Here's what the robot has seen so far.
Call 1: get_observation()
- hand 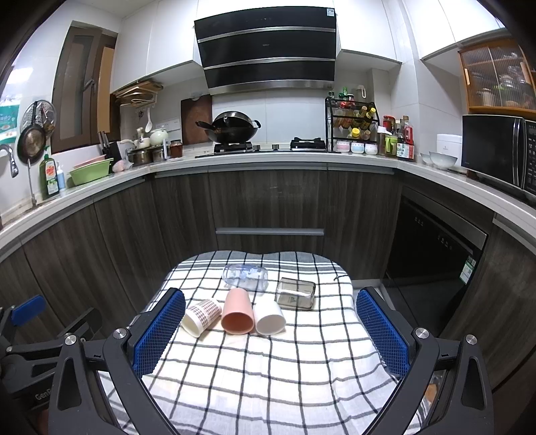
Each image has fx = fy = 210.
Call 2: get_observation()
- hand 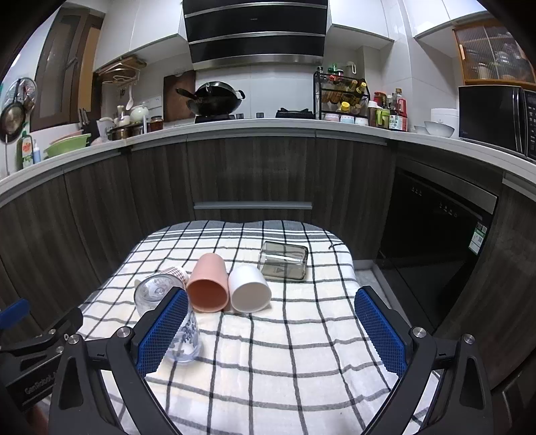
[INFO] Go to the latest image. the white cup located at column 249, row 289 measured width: 2.5 inches
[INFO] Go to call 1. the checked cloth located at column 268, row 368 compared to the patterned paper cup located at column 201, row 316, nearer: the checked cloth
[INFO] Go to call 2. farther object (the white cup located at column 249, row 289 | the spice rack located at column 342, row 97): the spice rack
